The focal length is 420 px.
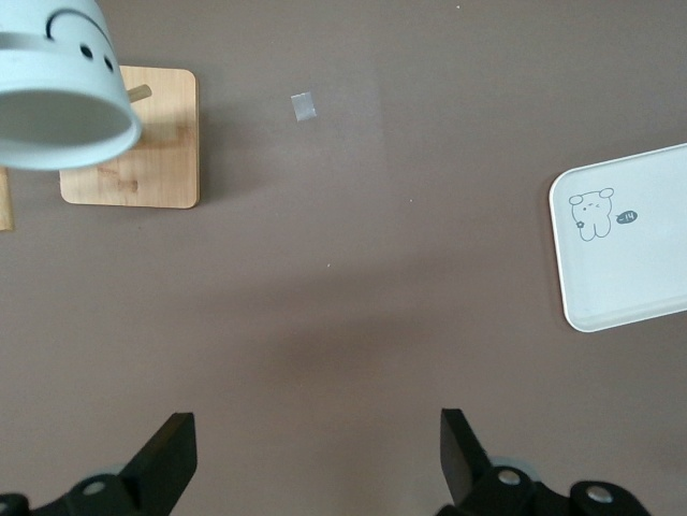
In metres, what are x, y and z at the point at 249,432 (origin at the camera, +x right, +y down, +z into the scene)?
(-0.133, 0.232, 0.566)

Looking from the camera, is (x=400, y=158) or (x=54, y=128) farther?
(x=400, y=158)

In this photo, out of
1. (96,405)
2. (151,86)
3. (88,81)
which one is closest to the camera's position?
(88,81)

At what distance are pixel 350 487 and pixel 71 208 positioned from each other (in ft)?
1.716

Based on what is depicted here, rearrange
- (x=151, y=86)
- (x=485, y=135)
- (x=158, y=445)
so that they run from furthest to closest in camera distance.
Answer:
(x=485, y=135) → (x=151, y=86) → (x=158, y=445)

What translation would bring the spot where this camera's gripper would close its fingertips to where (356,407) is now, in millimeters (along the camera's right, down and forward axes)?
(24, 136, 402)

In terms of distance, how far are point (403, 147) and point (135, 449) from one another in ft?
1.757

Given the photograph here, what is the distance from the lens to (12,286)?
0.519 m

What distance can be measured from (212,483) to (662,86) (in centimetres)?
78.6

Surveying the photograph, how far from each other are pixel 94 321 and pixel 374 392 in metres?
0.376

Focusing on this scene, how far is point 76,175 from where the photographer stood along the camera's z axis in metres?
0.486

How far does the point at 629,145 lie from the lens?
52.4 centimetres

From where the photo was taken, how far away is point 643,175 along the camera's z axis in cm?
53.0

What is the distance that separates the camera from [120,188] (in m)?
0.492

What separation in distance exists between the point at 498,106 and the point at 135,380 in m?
0.582

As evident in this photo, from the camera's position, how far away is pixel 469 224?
53.2cm

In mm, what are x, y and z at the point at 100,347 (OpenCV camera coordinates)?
(-321, 111, 537)

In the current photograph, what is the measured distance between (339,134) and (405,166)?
0.089 m

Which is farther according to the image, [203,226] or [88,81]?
[203,226]

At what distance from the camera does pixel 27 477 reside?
1.842 ft

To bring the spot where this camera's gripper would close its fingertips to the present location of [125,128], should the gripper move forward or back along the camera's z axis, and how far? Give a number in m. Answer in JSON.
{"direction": "forward", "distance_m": 0.111}

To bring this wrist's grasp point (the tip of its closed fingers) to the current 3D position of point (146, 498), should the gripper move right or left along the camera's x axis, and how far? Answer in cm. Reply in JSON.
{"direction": "left", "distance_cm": 4.5}

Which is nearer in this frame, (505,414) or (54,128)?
(54,128)

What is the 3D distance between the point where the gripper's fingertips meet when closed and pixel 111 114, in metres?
0.238

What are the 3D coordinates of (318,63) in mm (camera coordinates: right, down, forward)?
(-34, -236, 493)

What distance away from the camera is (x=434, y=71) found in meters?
0.500

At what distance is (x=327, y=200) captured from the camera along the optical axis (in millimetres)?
519
